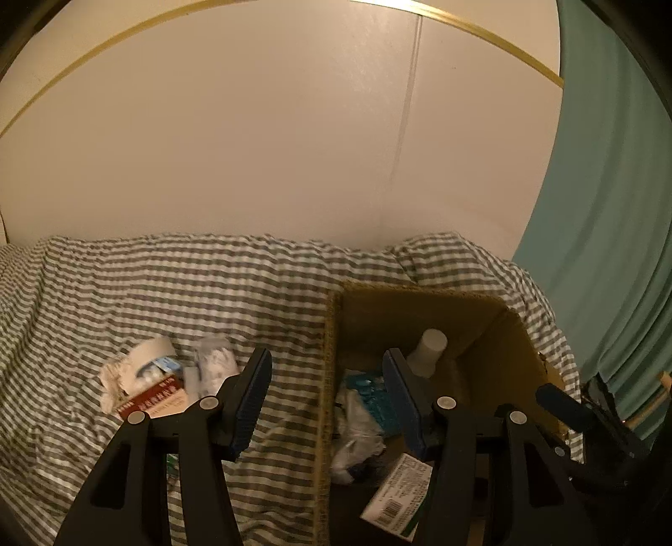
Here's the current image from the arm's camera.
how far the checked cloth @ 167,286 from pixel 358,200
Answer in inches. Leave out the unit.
14.2
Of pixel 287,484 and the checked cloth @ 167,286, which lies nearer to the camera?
pixel 287,484
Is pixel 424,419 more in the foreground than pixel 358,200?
yes
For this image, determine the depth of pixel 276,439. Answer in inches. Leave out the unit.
10.4
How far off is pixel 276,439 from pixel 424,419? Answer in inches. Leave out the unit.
10.1
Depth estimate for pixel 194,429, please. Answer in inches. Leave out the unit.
2.3
